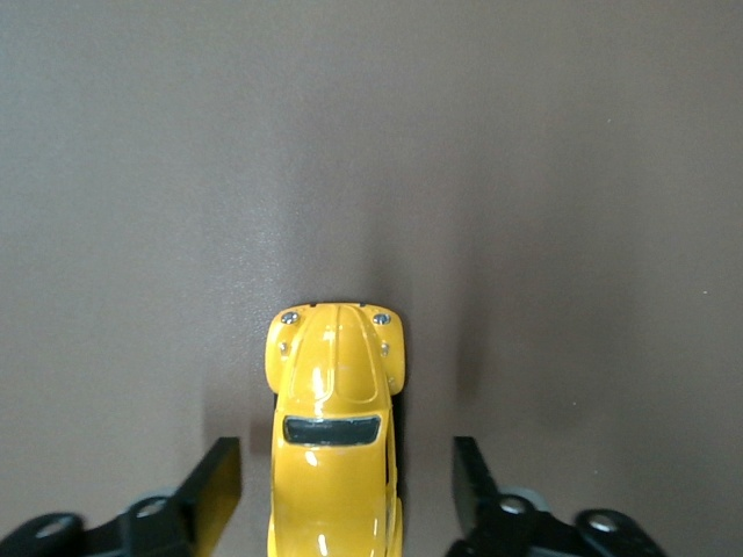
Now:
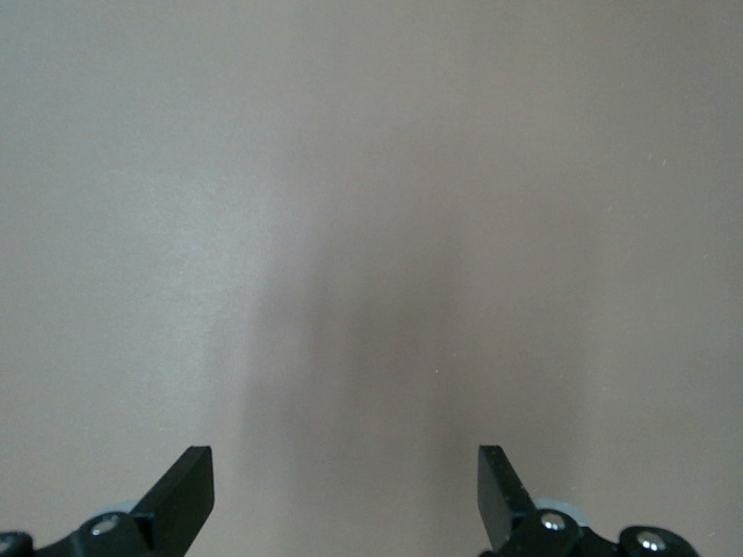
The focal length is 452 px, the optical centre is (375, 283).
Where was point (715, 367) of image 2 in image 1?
out of view
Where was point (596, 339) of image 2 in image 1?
out of view
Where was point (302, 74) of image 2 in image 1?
[113, 319]
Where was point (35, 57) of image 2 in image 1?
out of view
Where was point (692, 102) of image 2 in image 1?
out of view
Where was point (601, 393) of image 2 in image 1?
out of view
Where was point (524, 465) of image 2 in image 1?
out of view
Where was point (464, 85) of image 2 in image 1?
[446, 263]
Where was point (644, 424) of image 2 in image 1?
out of view
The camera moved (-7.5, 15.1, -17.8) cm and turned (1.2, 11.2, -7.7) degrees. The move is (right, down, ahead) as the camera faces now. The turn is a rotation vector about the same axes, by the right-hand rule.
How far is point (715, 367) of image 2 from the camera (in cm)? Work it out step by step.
In image 1: out of view, so can't triangulate
Estimated depth ≈ 39.4 cm
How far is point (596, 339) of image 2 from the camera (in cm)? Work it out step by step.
In image 1: out of view, so can't triangulate
Estimated depth ≈ 37.0 cm
